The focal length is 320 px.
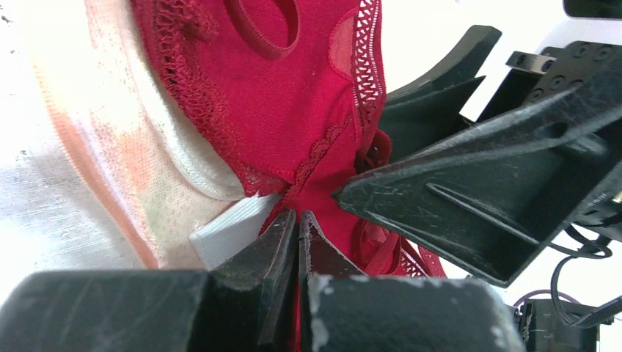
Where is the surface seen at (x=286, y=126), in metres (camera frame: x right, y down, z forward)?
(-0.010, -0.024, 0.145)

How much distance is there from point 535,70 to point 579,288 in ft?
2.07

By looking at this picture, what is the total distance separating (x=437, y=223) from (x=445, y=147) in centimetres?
3.3

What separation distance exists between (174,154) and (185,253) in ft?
0.14

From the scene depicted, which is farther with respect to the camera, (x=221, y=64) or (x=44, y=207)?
(x=221, y=64)

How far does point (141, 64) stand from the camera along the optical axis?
0.12 metres

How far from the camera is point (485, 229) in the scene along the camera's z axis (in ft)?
0.44

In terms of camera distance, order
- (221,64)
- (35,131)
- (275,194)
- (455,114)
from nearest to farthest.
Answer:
(35,131), (221,64), (275,194), (455,114)

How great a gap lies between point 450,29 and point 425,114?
266 millimetres

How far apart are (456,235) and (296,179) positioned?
0.245 feet

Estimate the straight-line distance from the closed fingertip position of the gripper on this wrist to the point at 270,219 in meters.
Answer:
0.01

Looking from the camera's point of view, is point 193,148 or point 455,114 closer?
point 193,148

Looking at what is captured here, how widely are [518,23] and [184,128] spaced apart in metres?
0.65

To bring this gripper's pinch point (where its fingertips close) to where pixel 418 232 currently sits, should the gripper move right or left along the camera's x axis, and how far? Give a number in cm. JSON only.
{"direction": "right", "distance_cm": 5.2}

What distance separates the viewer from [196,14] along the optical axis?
117 millimetres

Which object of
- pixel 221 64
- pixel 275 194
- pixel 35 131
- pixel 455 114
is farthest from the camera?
pixel 455 114

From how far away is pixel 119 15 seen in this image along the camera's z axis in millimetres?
115

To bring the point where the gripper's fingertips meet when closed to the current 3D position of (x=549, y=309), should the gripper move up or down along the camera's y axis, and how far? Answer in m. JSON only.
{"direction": "down", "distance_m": 0.137}

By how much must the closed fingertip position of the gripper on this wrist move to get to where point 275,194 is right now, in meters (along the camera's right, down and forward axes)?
(-0.011, -0.010, 0.005)

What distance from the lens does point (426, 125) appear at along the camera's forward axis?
195 millimetres

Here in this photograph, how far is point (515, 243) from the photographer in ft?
0.43

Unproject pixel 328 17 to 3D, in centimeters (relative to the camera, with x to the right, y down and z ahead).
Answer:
(0.9, -7.8, 15.1)

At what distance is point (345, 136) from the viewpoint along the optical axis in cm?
16.2

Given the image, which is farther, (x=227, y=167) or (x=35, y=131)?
(x=227, y=167)

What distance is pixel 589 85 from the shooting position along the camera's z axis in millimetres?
113

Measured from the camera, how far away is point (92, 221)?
114 millimetres

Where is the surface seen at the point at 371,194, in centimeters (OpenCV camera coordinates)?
(2.5, 0.6, 12.8)
